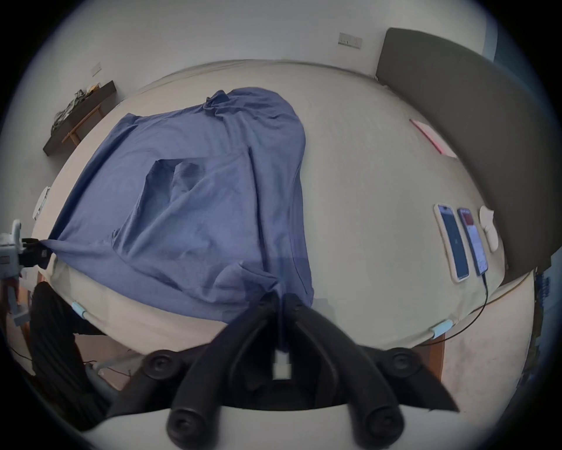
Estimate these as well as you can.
In camera coordinates, the point at [341, 105] has a depth of 15.6 inches.
The distance from the camera to the point at [363, 277] is 7.0 inches.
The estimated depth of the point at [197, 246] from the camera is 7.2 inches.
The point at [389, 110] lies at roughly 17.6 inches from the camera.
The depth of the point at [200, 144] is 10.4 inches.
Relative to the camera, the point at [359, 137] sits at a depth of 12.2 inches.
Straight-line distance, the point at [359, 137] to the point at [363, 277]: 11.7 inches.
